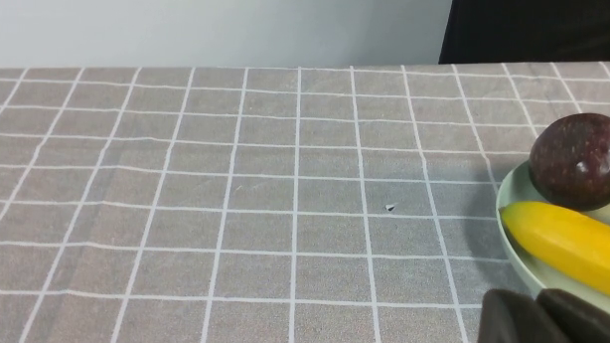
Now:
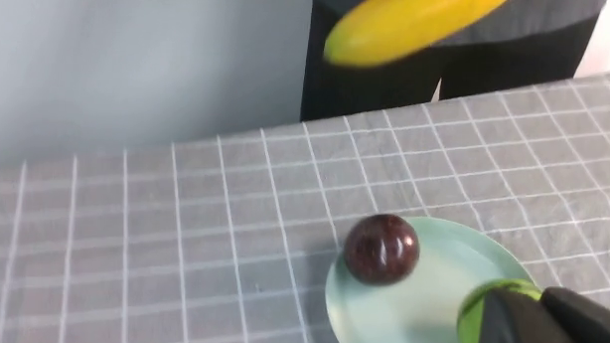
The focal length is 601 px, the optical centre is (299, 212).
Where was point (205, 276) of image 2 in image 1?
[323, 189]
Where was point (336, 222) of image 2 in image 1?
[490, 155]
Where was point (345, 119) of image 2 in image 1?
[503, 65]
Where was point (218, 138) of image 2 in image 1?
[350, 67]
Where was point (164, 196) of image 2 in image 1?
[284, 110]
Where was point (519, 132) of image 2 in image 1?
out of view
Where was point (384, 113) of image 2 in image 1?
[552, 65]
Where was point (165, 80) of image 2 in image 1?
[291, 49]
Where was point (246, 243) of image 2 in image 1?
[376, 163]
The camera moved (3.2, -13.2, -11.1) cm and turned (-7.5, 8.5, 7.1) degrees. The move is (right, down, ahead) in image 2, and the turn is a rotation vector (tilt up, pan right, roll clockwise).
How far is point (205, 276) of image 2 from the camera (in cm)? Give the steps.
Same point in image 1: (323, 189)
Lens distortion: small
With the camera's turn undone = (323, 189) rotated by (7.5, -8.5, -7.1) degrees = (225, 112)
Shift in y = 112 - 276 = -164 px
Pixels from centre = 112 - 212 = -100 px
Depth = (focal length × move down - pixels from centre × move ahead) / shift = (601 × (-13.2) - (-100) × (-11.1)) / (-164) = (-7933.2 - 1110) / (-164) = -9043.2 / (-164) = 55.1 cm
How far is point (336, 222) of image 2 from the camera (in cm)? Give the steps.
Same point in image 1: (490, 155)
Lens distortion: small
With the camera's turn undone = (490, 155) rotated by (7.5, -8.5, -7.1) degrees = (386, 60)
Shift in y = 60 - 222 = -162 px
Pixels from centre = 60 - 212 = -152 px
Depth = (focal length × move down - pixels from centre × move ahead) / shift = (601 × (-13.2) - (-152) × (-11.1)) / (-162) = (-7933.2 - 1687.2) / (-162) = -9620.4 / (-162) = 59.4 cm
